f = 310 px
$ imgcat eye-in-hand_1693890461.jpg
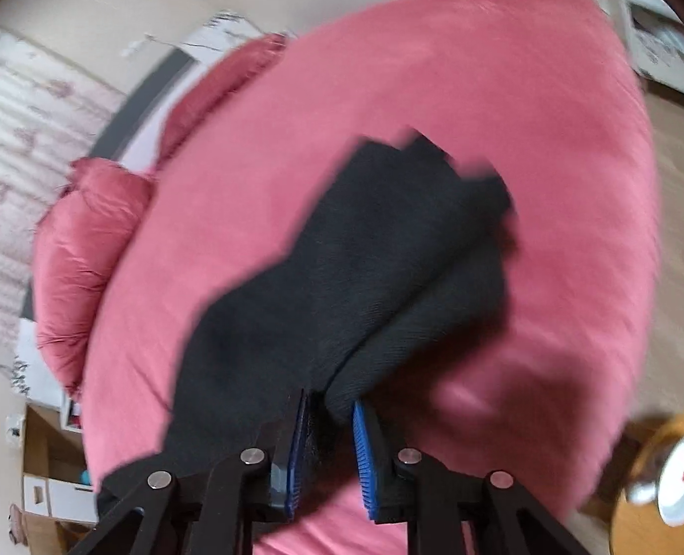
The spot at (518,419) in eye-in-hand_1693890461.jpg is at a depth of 14.5cm.
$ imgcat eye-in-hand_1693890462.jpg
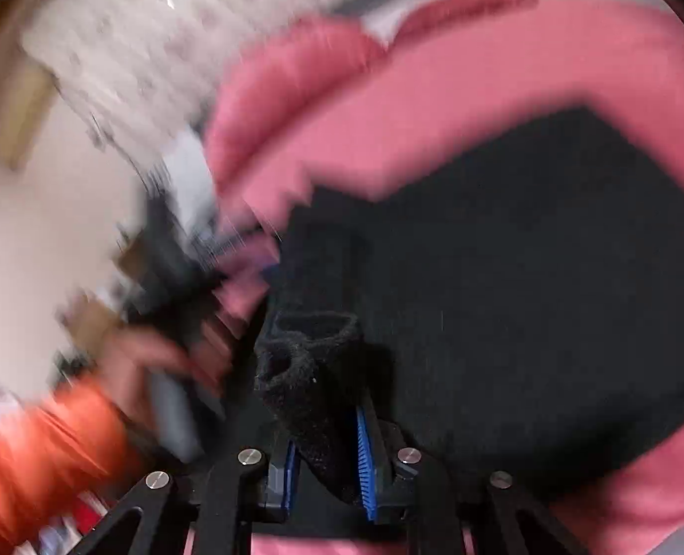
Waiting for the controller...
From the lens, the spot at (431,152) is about 33.0cm away.
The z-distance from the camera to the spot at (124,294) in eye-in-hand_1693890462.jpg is 128.3cm.
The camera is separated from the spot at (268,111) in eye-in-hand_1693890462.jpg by 96.2cm.
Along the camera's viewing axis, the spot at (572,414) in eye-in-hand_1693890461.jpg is 12.7cm out.
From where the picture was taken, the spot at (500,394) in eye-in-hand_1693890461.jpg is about 15.9cm away.
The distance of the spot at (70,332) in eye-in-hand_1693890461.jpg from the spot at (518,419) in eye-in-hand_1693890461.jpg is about 126.6cm.
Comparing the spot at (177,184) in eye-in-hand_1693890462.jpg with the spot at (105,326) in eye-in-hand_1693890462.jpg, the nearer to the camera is the spot at (105,326) in eye-in-hand_1693890462.jpg.
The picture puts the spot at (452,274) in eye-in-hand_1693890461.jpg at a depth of 16.8cm.
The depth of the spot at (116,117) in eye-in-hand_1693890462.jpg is 138.1cm.
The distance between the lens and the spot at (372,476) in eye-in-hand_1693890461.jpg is 6.9cm.
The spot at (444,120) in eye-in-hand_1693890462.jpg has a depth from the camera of 36.0cm.
